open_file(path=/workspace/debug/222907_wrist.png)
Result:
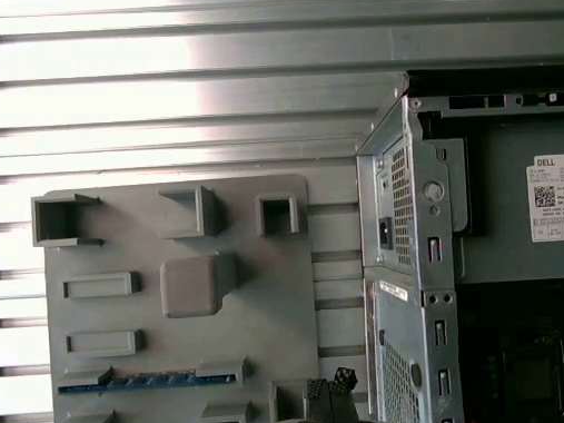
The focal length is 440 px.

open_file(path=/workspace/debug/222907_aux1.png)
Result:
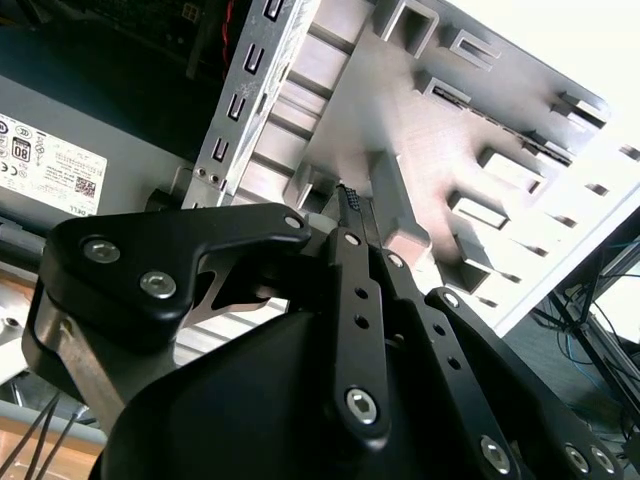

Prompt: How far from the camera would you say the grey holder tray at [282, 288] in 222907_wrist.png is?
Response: about 36.2 cm

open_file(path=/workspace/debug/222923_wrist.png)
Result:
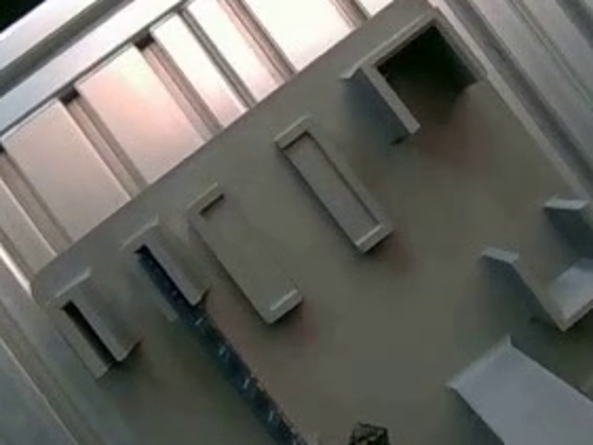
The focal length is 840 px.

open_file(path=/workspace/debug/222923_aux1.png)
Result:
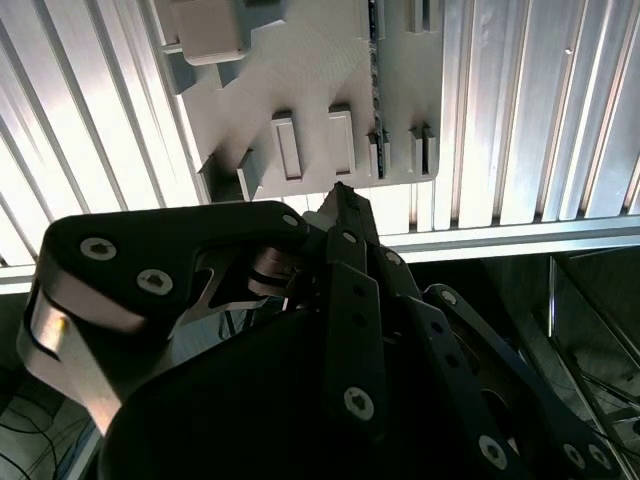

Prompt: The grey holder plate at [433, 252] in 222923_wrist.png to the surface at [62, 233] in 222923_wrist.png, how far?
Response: about 15.8 cm

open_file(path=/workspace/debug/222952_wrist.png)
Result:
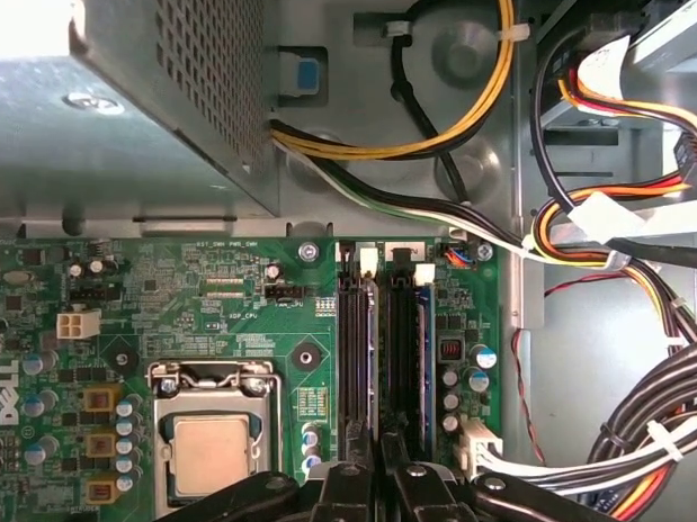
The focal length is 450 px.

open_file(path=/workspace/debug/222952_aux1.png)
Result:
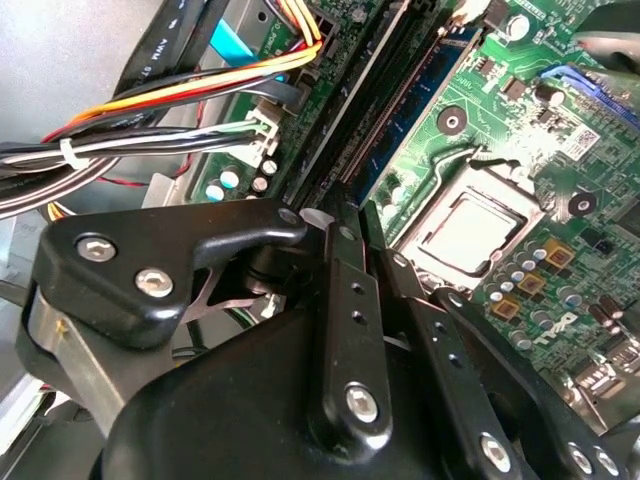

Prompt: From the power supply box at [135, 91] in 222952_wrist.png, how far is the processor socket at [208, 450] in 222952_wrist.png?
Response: about 15.7 cm

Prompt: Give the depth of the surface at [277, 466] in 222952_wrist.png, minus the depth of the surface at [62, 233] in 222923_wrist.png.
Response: -18.1 cm

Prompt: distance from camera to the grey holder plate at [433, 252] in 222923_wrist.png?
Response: about 35.6 cm

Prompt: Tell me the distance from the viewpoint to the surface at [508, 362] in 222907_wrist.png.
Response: about 33.9 cm

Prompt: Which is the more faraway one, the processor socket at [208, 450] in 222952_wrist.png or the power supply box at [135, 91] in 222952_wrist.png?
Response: the processor socket

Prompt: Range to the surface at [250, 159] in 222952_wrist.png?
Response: about 12.8 cm

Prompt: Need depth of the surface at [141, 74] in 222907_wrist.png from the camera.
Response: about 38.3 cm

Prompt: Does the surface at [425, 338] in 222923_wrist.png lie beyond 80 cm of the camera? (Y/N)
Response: N

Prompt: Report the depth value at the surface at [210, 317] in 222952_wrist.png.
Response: about 18.1 cm

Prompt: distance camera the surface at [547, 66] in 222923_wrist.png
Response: about 36.1 cm

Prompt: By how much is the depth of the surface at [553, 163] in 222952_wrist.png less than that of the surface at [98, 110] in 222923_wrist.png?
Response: 16.2 cm

